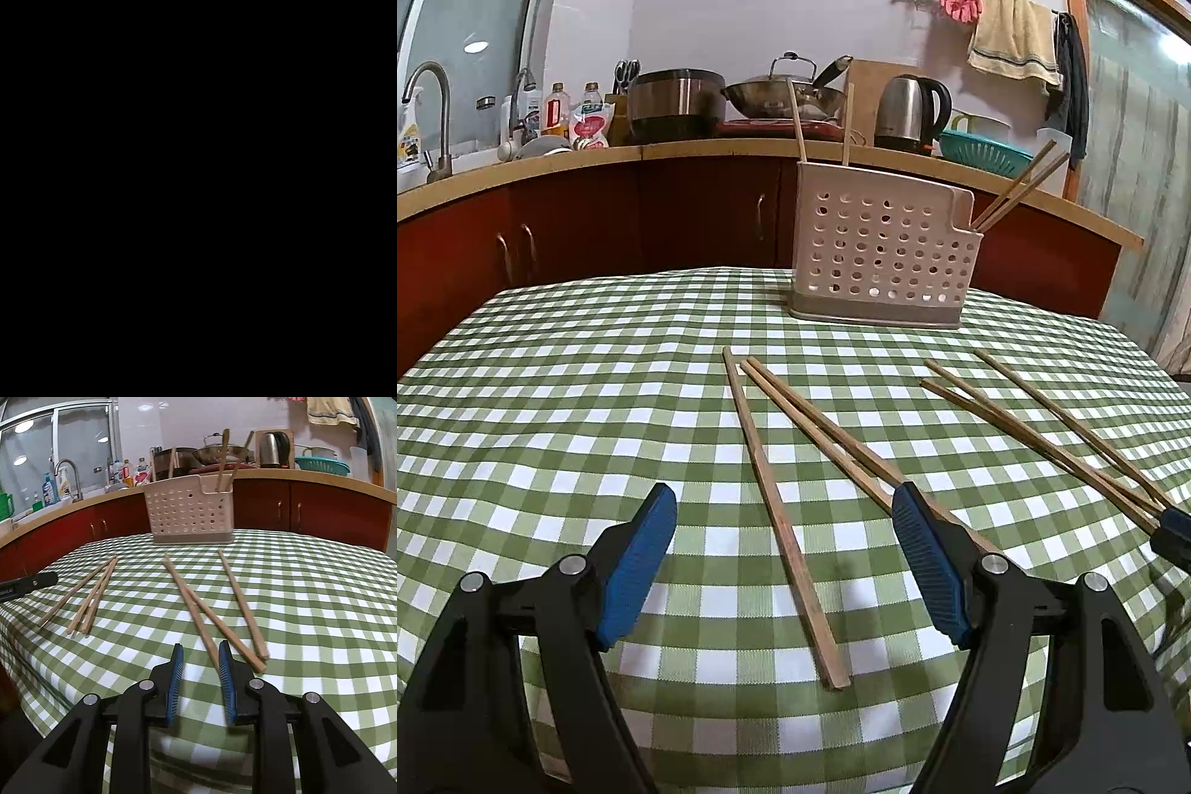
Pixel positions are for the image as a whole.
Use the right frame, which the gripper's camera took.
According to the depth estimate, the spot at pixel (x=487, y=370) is 0.238 m from the camera.
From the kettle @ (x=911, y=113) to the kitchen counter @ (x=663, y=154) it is 0.572 m.
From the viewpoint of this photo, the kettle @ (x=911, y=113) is 0.657 m away.
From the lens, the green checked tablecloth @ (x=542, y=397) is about 0.220 m away.
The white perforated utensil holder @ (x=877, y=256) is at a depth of 0.311 m.
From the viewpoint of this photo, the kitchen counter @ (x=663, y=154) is 0.674 m away.
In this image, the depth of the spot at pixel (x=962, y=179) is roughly 0.547 m.
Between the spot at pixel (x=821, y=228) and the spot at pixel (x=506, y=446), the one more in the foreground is the spot at pixel (x=506, y=446).
